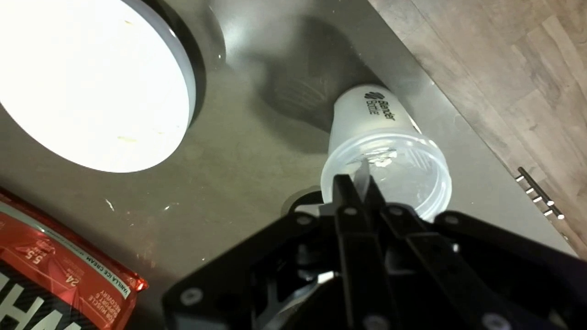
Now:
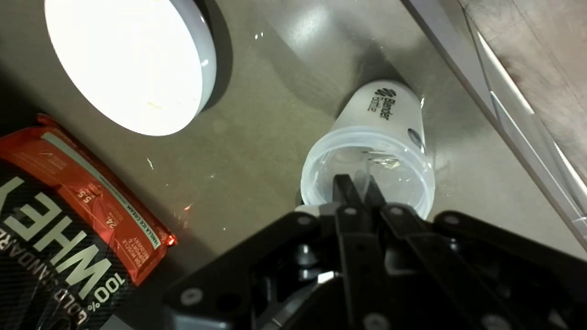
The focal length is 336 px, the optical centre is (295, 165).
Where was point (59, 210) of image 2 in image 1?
[7, 278]
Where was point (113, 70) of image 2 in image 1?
[72, 105]
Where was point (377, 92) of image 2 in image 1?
[366, 96]
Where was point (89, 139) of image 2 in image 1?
[26, 188]
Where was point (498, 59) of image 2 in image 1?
[413, 57]
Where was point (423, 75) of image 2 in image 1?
[399, 77]
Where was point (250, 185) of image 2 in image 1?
[231, 208]
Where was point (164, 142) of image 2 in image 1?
[126, 179]
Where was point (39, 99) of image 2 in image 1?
out of view
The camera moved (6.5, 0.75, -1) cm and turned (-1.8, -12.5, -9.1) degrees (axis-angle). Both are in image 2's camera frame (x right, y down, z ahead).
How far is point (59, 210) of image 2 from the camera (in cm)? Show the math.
In image 1: (7, 278)
Lens distortion: small
Corrected for the turn = (7, 278) rotated by (1.8, 12.5, 9.1) degrees = (106, 217)
Shift in x = 106 - 59 = 47 px
Pixels from centre = 106 - 295 = -189 px
Depth = (focal length * move right - pixels from centre * move ahead) / shift = (336 * 6.5 - (-189) * (-1)) / 47 = (2184 - 189) / 47 = 1995 / 47 = 42.4 cm
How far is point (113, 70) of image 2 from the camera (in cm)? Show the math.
In image 1: (72, 105)
Lens distortion: small
Corrected for the turn = (72, 105) rotated by (1.8, 12.5, 9.1) degrees = (175, 75)
Shift in x = 175 - 113 = 62 px
Pixels from centre = 175 - 295 = -120 px
Depth = (focal length * move right - pixels from centre * move ahead) / shift = (336 * 6.5 - (-120) * (-1)) / 62 = (2184 - 120) / 62 = 2064 / 62 = 33.3 cm
